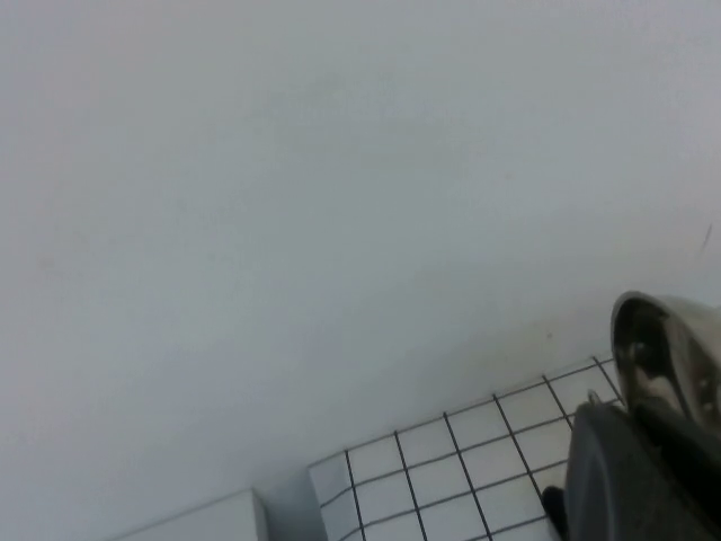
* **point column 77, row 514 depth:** 63 centimeters
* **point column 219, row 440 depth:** 61 centimeters
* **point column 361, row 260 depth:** 53 centimeters
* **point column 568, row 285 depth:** 60 centimeters
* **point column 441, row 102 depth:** 46 centimeters
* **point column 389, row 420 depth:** 65 centimeters
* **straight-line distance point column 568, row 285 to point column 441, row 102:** 23 centimeters
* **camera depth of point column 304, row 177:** 47 centimeters
